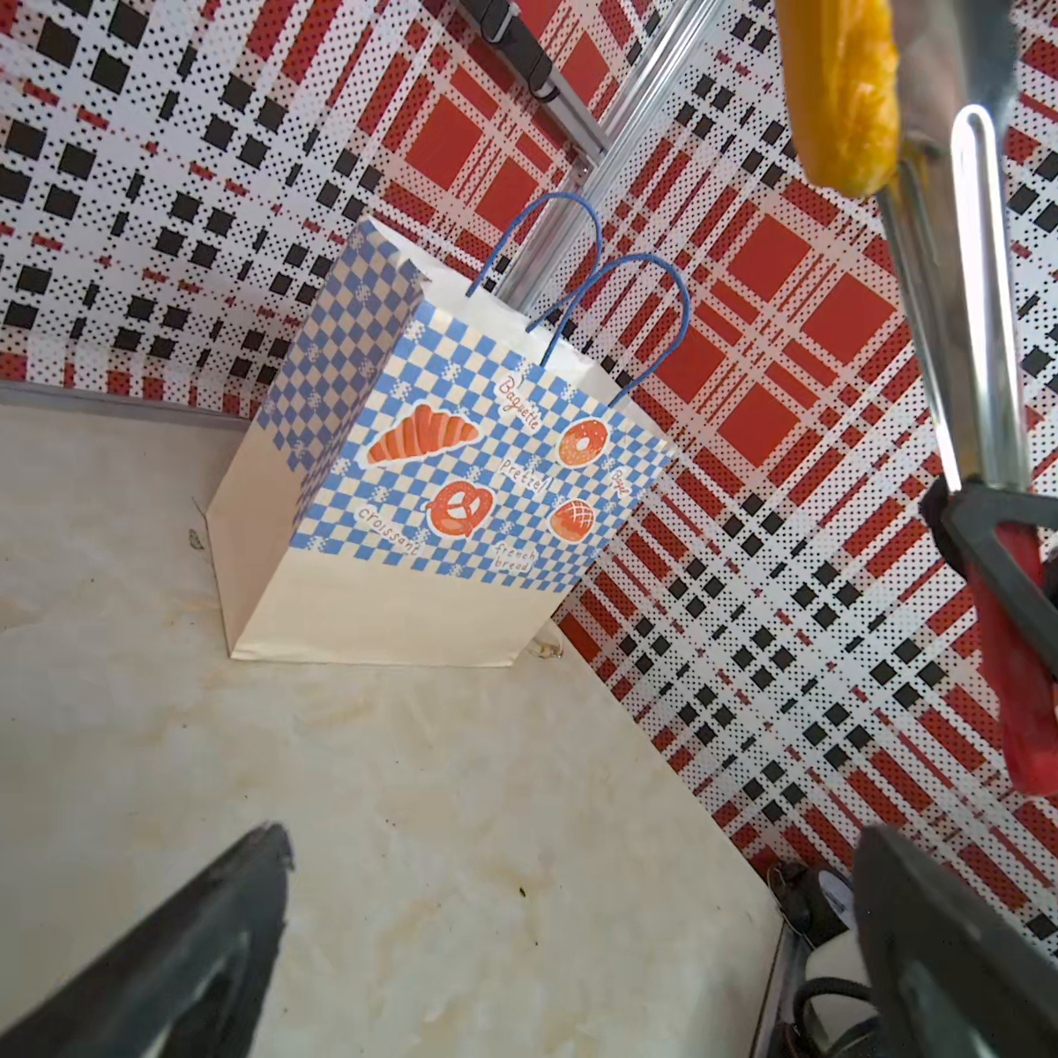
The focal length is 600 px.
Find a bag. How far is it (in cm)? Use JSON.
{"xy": [443, 468], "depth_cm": 41.1}
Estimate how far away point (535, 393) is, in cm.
41.3
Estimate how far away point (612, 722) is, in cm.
67.1
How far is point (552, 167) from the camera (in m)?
0.741
